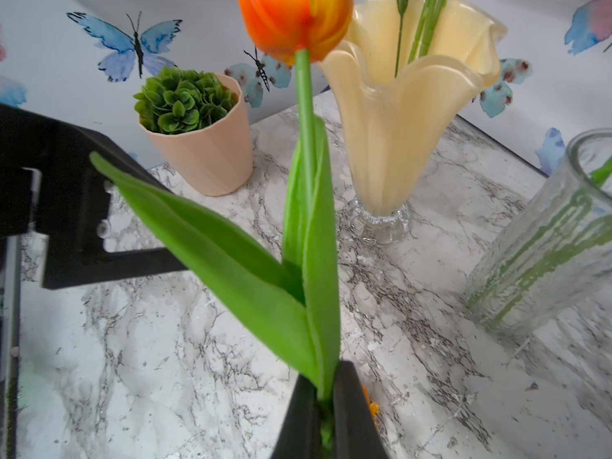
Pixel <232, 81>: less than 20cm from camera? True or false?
False
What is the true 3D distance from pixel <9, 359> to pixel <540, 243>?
Measured point to point, pixel <9, 359> and pixel <540, 243> are 53.9cm apart.
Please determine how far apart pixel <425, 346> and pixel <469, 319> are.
Measured in 3D, the distance from pixel <425, 346> to pixel <469, 319> is 6.0cm.
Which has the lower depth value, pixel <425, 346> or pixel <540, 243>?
Of pixel <425, 346> and pixel <540, 243>, nearest the camera position is pixel <540, 243>.
